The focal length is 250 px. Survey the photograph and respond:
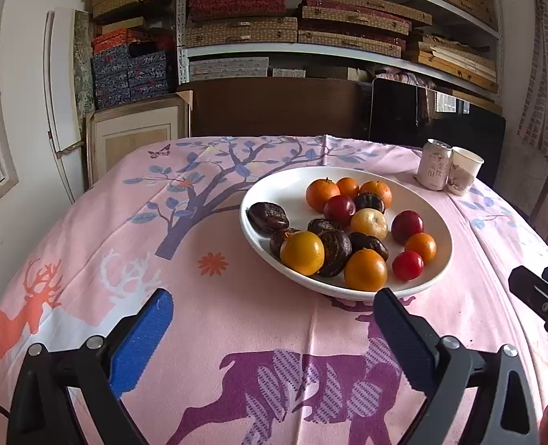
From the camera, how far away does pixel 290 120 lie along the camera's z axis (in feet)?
3.644

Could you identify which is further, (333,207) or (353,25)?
(353,25)

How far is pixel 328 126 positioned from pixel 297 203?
0.930 meters

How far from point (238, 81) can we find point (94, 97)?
92.4 cm

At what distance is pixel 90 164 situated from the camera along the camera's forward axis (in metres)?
1.067

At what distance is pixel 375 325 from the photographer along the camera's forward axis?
0.190 m

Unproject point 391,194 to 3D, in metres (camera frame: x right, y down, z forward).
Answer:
(0.178, -0.043, 0.341)

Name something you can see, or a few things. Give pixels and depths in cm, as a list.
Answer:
- white plate (275, 187): 33.9 cm
- small red fruit (407, 265): 20.6 cm

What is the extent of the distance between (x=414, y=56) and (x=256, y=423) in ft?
4.679

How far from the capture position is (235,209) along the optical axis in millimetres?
329

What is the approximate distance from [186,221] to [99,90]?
140.4 centimetres

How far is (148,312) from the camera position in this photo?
85 mm

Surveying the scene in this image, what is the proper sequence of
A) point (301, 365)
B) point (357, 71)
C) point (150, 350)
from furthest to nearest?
point (357, 71) → point (301, 365) → point (150, 350)

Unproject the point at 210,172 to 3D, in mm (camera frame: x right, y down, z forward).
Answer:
(-114, -90, 427)

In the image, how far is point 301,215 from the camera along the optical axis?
31.4 centimetres

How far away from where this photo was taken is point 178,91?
1028 mm

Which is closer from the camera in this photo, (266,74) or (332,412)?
(332,412)

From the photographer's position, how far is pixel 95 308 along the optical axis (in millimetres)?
183
